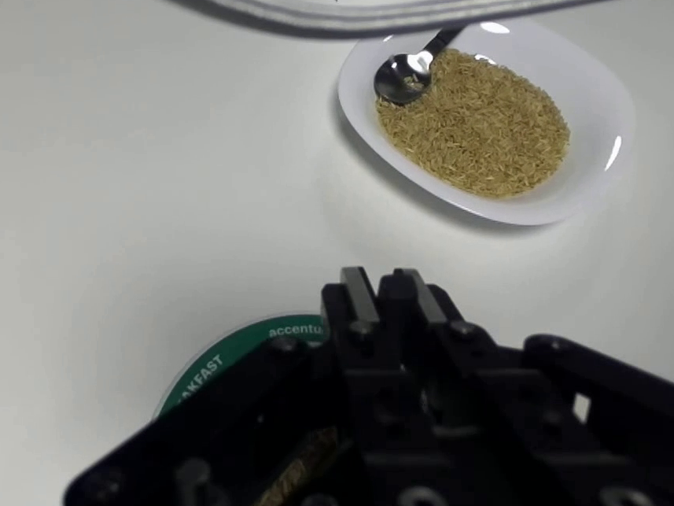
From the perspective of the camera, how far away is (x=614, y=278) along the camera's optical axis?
0.402 m

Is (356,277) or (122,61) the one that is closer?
(356,277)

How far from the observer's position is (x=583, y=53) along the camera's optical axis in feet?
1.515

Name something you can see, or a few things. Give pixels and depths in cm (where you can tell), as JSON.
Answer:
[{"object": "spoon", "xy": [403, 80], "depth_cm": 44.0}, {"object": "bowl", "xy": [238, 345]}, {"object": "white dish", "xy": [604, 112], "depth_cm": 44.5}, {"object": "tan grains", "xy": [482, 136], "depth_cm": 42.6}]

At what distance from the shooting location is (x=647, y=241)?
0.423 meters

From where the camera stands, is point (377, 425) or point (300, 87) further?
point (300, 87)

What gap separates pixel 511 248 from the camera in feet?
1.312

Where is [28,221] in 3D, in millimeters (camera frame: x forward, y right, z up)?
(344, -208, 21)

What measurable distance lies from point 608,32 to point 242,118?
36.6cm

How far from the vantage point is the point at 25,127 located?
0.378 metres

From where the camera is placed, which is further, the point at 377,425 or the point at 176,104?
the point at 176,104

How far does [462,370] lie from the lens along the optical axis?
11.5cm

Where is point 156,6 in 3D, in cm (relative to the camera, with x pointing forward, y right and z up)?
(46.3, -16.1, 22.0)

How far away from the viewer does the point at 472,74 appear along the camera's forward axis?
1.546 feet

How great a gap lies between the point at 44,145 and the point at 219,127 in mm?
129

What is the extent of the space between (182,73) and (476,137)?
0.788 feet

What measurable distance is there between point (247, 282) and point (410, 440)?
272mm

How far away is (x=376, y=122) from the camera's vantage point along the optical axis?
417 mm
